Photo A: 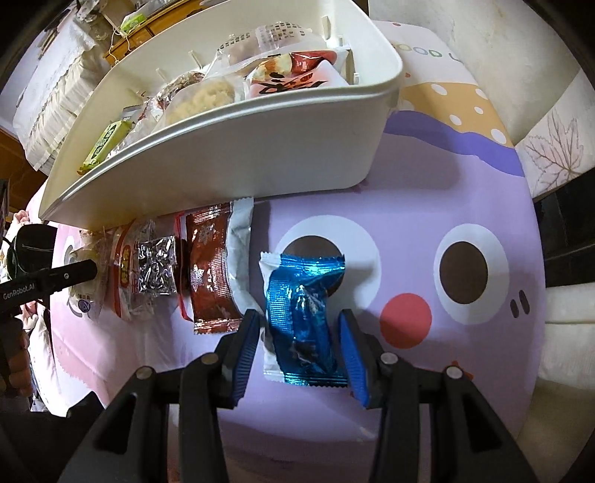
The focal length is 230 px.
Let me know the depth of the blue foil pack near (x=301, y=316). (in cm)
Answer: 10.8
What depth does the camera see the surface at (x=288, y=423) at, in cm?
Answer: 12.1
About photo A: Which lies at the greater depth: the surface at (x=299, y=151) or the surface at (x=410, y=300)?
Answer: surface at (x=410, y=300)
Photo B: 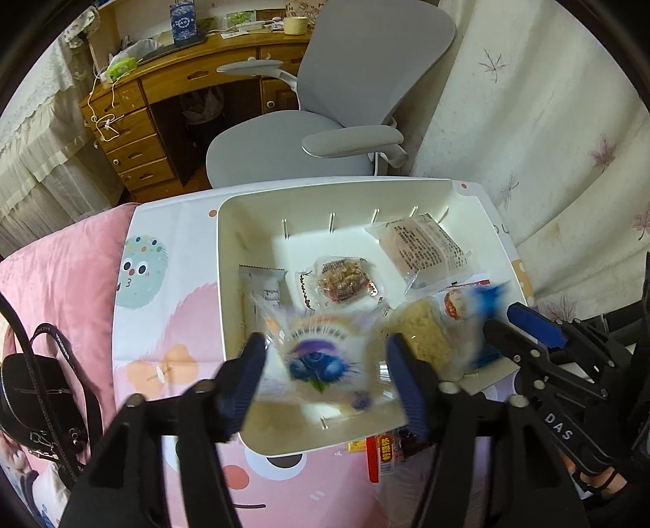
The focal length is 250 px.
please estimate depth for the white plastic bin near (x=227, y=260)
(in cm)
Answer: 23.5
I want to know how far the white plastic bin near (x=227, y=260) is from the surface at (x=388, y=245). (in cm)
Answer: 19.0
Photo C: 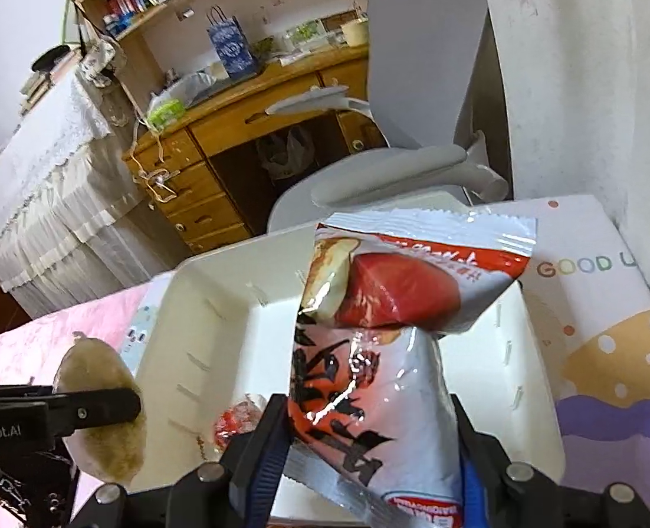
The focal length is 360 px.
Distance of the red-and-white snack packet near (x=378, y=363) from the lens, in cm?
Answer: 9.5
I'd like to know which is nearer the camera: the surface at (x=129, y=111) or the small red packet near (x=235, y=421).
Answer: small red packet near (x=235, y=421)
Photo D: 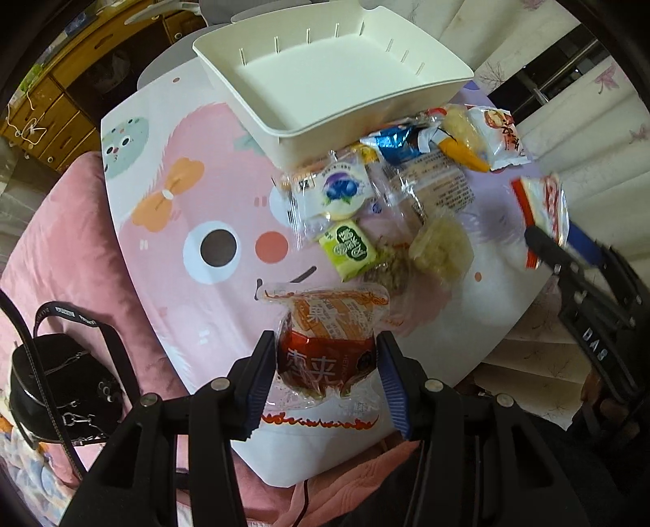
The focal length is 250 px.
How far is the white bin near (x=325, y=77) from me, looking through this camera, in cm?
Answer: 28.3
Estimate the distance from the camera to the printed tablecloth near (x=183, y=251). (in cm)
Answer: 24.5
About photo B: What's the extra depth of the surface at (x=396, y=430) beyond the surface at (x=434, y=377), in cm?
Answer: 13.6
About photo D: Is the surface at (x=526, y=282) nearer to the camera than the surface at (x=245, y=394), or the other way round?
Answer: surface at (x=245, y=394)
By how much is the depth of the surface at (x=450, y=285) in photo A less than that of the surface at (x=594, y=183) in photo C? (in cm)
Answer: 22.5
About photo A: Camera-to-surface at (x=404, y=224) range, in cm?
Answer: 13.1
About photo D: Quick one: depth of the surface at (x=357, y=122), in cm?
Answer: 21.9
